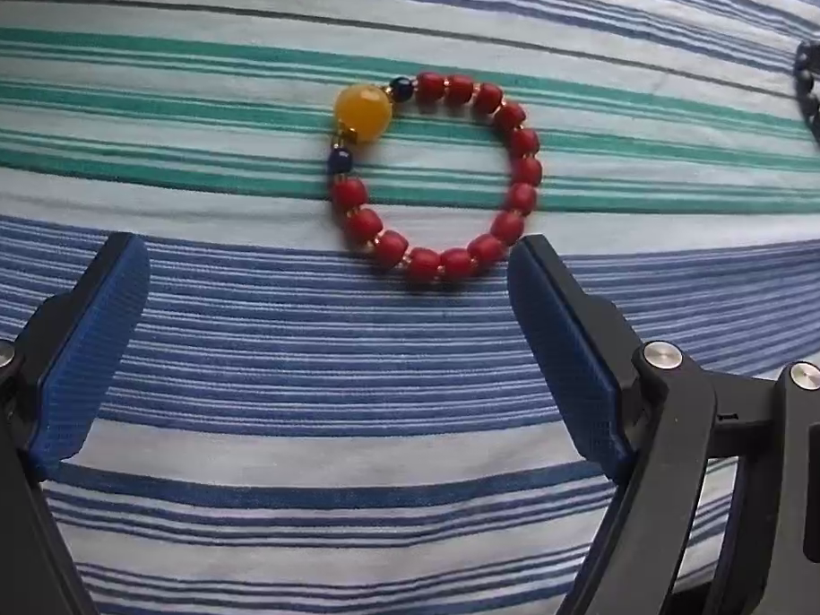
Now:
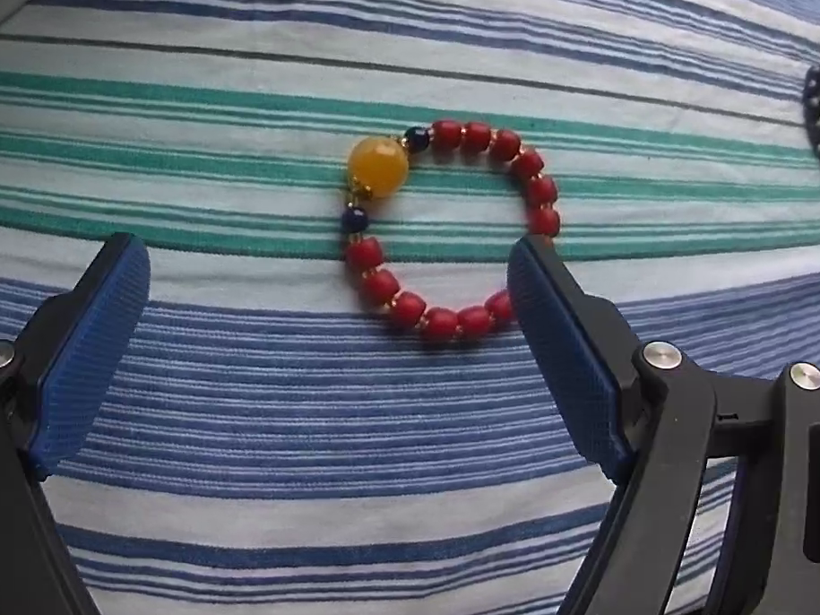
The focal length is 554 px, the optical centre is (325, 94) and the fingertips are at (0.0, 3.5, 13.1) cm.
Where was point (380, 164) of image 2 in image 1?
[365, 109]
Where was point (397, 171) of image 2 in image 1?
[381, 117]
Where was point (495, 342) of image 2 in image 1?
[477, 286]
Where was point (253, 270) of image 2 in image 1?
[242, 207]
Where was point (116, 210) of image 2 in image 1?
[114, 151]
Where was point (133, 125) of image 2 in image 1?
[133, 74]
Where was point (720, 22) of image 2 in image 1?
out of view
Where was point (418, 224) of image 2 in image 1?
[401, 169]
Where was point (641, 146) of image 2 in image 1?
[625, 106]
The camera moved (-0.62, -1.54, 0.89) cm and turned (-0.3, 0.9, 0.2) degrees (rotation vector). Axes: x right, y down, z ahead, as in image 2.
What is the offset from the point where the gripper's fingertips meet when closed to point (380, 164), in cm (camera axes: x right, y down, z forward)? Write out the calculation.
Same point in image 1: (365, 109)
Lens distortion: small
Corrected for the turn = (365, 109) rotated by (0.3, -0.9, -0.2) degrees = (356, 106)
Shift in y = 106 - 164 = -58 px
Pixels from centre = 106 - 94 = 12 px
Depth = (focal length × move down - pixels from centre × move ahead) / shift = (554 × (-1.54) - 12 × 0.89) / (-58) = (-853.16 - 10.68) / (-58) = -863.84 / (-58) = 14.9 cm
Right of the camera = (x - centre x) × depth / focal length = (380 - 325) × 14.9 / 554 = 1.5 cm
Down from the camera = (y - centre y) × depth / focal length = (164 - 94) × 14.9 / 554 = 1.9 cm
From the fingertips = (right, down, depth) - fingertips = (1.5, 1.9, 14.9) - (0.0, 3.5, 13.1) = (1.5, -1.6, 1.8) cm
Is that point where the fingertips would close? no
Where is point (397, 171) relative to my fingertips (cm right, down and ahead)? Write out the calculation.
Same point in image 1: (381, 117)
Lens distortion: small
Corrected for the turn = (381, 117) rotated by (0.3, -0.9, -0.2) degrees = (372, 114)
Shift in y = 114 - 171 = -57 px
Pixels from centre = 114 - 94 = 20 px
Depth = (focal length × move down - pixels from centre × move ahead) / shift = (554 × (-1.54) - 20 × 0.89) / (-57) = (-853.16 - 17.8) / (-57) = -870.96 / (-57) = 15.3 cm
Right of the camera = (x - centre x) × depth / focal length = (397 - 325) × 15.3 / 554 = 2.0 cm
Down from the camera = (y - centre y) × depth / focal length = (171 - 94) × 15.3 / 554 = 2.1 cm
From the fingertips = (right, down, depth) - fingertips = (2.0, 2.1, 15.3) - (0.0, 3.5, 13.1) = (2.0, -1.4, 2.2) cm
Is that point where the fingertips would close? no
